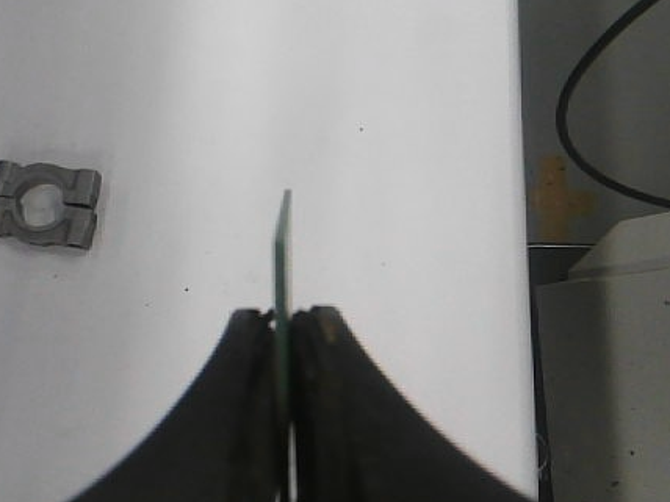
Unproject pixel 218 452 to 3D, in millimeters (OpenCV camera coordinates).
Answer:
(-11, 19, 76)

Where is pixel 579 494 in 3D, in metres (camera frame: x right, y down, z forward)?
(0.252, 0.250, 0.845)

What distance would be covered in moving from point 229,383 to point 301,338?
1.8 cm

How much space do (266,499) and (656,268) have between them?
797 millimetres

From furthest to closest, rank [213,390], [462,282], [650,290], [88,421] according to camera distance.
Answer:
[650,290] > [462,282] > [88,421] > [213,390]

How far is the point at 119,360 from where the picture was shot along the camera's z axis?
14.16 inches

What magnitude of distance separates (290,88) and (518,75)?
0.396ft

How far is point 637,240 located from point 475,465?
916 mm

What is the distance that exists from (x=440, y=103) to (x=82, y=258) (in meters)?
0.198

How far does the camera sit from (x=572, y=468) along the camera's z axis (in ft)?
2.824

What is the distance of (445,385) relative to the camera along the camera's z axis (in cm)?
36.5

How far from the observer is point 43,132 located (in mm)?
385

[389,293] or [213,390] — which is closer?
[213,390]

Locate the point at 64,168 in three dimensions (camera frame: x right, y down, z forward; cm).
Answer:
(-13.4, -4.1, 37.1)

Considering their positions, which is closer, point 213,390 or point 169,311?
point 213,390

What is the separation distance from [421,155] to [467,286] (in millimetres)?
70

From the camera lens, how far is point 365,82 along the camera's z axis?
0.402 m

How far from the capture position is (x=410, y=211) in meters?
0.385

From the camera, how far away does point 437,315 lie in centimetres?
37.3

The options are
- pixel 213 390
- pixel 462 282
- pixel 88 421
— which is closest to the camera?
pixel 213 390

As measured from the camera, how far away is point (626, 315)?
0.809 m

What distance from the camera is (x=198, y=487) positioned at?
0.224 feet

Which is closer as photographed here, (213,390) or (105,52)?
(213,390)
